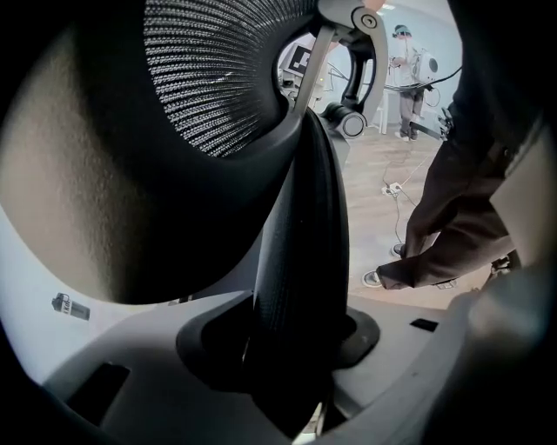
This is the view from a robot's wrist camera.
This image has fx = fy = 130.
Question: From where the camera stands, is the spot at [324, 176] or the spot at [390, 235] closer?
Answer: the spot at [324, 176]

Question: Compare the depth of the spot at [386, 295] and the spot at [395, 206]; which is closer to the camera?
Answer: the spot at [386, 295]

Question: Need depth of the spot at [399, 209] from the camera.
Answer: 89.9 centimetres

Question: What depth does the camera see the spot at [231, 305] at?
Answer: 9.0 centimetres

Question: Could you estimate how far the spot at [372, 284] is from the camera?
Answer: 74.9 centimetres

Question: What distance separates the spot at [231, 305] from the spot at [372, 284]?
Answer: 101.9 centimetres

